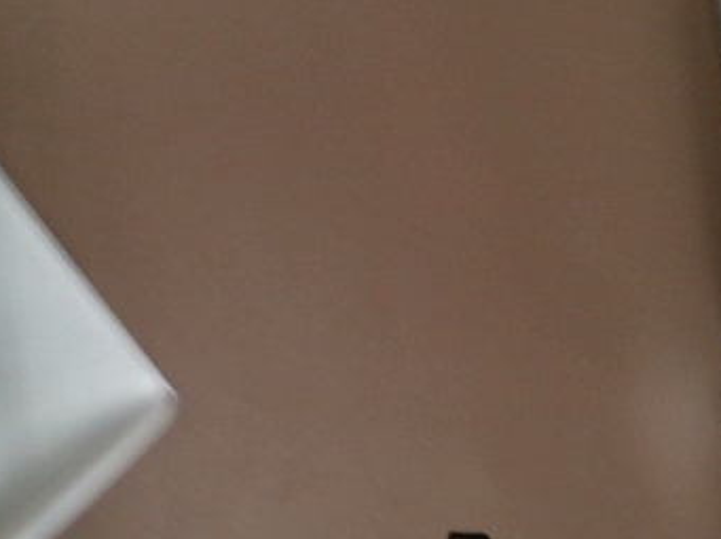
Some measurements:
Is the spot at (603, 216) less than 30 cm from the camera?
no
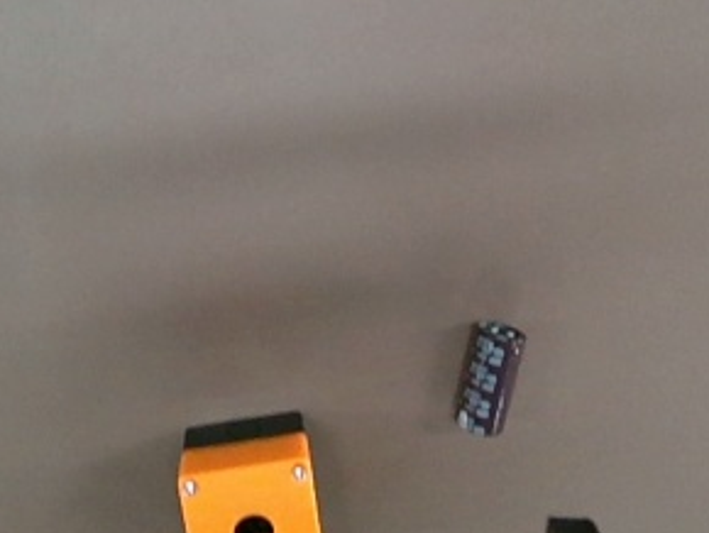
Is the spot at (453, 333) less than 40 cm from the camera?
no
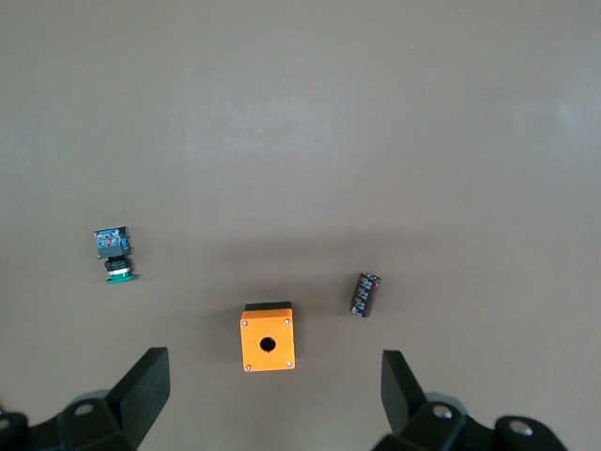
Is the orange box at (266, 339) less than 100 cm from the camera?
yes
